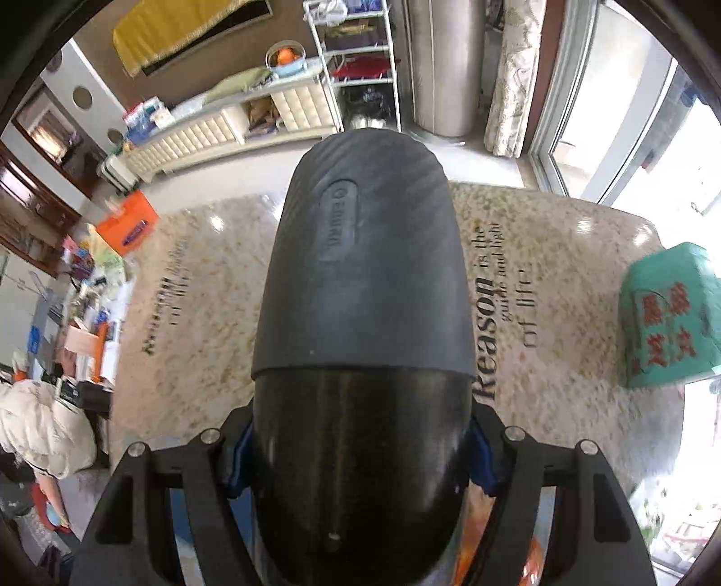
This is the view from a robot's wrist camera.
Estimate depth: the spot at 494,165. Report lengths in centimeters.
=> 112.2
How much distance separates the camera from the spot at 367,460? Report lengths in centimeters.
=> 6.3
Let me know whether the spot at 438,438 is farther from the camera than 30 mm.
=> yes
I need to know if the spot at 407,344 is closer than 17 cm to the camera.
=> yes
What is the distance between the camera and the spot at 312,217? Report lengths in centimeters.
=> 8.6
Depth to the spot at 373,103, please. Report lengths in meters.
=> 1.200
